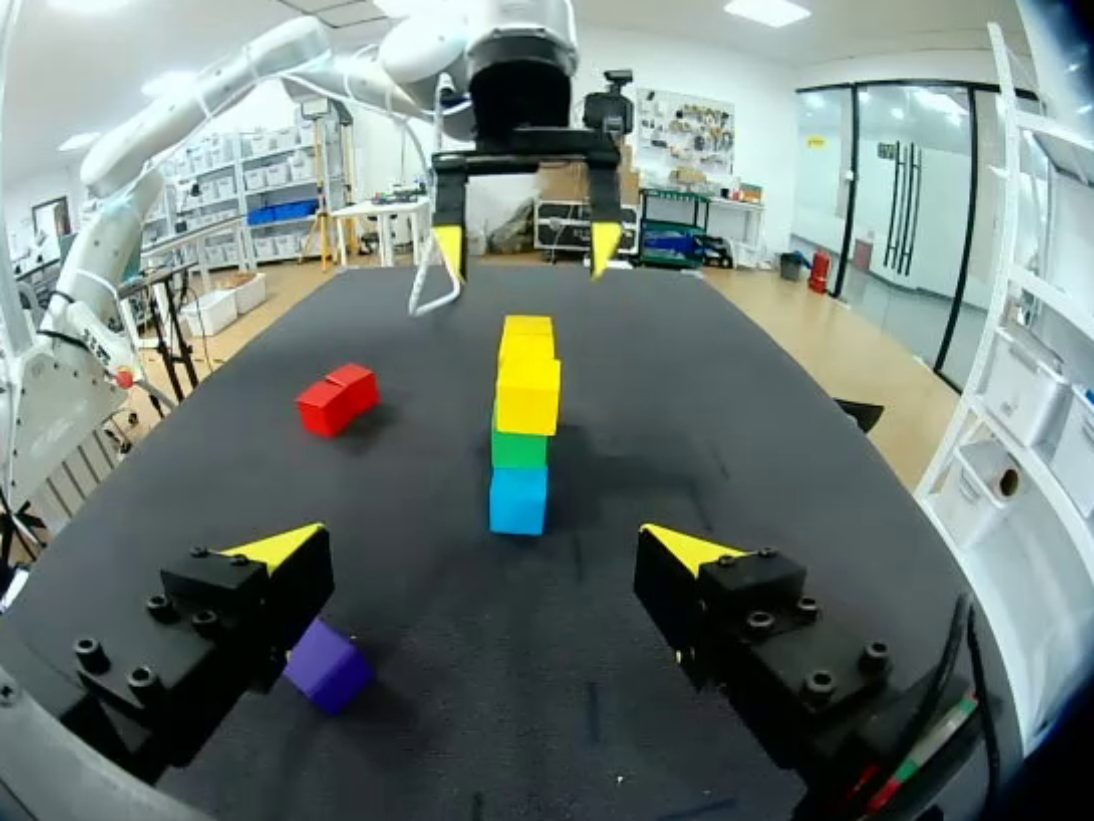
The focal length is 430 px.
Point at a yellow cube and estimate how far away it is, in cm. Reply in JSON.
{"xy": [528, 388], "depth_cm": 20.3}
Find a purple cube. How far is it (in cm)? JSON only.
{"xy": [328, 667], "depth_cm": 12.8}
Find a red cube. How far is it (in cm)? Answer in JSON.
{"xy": [328, 402], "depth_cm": 30.4}
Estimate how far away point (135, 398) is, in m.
1.867
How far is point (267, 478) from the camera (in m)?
0.268
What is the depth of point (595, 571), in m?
0.207
